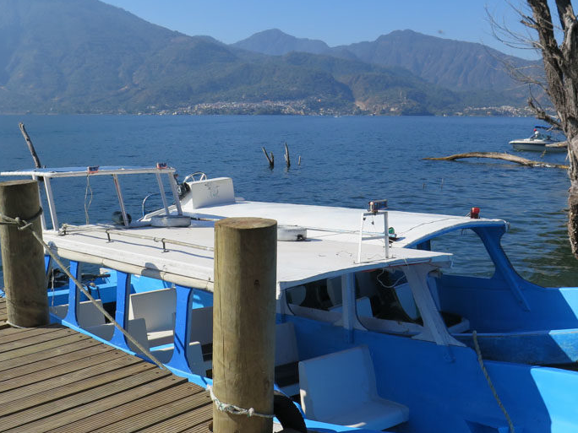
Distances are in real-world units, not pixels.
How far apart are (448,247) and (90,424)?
55.2 ft

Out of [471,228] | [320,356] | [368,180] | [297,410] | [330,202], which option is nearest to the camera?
[297,410]

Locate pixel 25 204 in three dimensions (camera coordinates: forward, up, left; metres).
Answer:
(6.92, 0.13, 2.90)

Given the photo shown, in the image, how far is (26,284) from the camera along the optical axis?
719 centimetres

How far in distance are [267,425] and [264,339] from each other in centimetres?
73

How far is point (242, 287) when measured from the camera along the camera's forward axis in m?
4.57

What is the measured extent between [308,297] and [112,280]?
564cm

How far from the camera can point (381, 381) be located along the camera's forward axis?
24.4 feet

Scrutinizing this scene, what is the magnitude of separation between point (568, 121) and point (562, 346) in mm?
7523

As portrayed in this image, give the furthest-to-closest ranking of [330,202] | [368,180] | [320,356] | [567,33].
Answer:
[368,180], [330,202], [567,33], [320,356]

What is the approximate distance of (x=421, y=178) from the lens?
43.3m

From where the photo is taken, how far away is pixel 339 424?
22.2 ft

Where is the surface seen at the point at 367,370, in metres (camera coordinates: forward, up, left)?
(7.35, -1.79, -0.91)

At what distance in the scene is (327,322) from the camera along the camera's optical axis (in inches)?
315

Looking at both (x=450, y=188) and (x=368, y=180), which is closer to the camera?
(x=450, y=188)

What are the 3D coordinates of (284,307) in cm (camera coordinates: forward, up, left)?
(842, -122, 6)

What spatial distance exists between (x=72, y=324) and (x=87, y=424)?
295 cm

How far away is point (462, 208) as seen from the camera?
2867 centimetres

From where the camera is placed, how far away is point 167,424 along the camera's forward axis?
5084 mm

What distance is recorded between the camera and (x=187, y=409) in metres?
5.36

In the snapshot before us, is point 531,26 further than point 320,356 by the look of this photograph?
Yes

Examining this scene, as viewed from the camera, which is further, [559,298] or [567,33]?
[567,33]

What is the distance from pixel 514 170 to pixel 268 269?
45.5 metres
